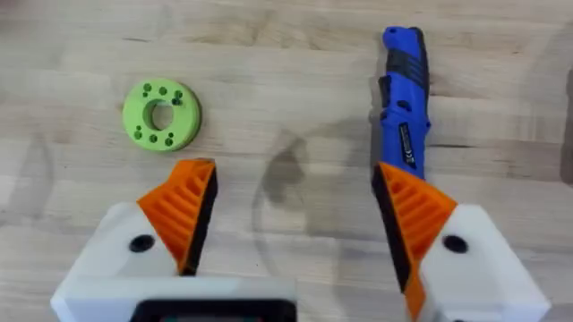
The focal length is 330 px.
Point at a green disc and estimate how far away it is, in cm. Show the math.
Pixel: (158, 90)
Edges: (123, 114), (200, 114)
Size in pixels = 200 − 123 = 77 px
Real size ≈ 9.1 cm
Distance = focal length × real size / size in pixels = 330 × 9.1 / 77 = 39.0 cm
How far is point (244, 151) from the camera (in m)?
0.40
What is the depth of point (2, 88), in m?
0.42
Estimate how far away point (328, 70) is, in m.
0.40
